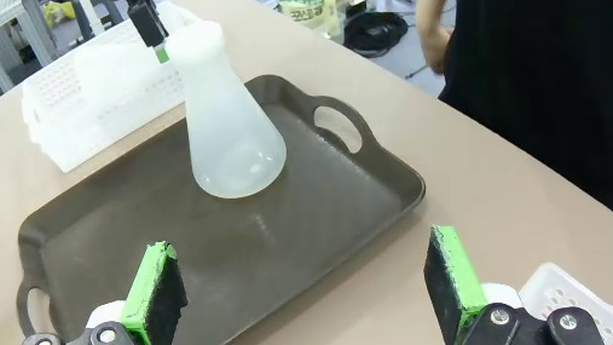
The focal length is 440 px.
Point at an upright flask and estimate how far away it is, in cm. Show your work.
Position in the image: (226, 134)
Endpoints: (170, 35), (257, 192)
Apparent size = √((257 − 170)² + (192 − 35)²) = 179 px
Actual size ≈ 17.6 cm
Distance = focal length × actual size / apparent size = 440 × 17.6 / 179 = 43.3 cm
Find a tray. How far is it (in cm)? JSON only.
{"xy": [204, 249], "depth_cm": 42.1}
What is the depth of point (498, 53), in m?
0.487
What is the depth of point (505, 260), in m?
0.352
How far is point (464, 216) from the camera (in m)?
0.395
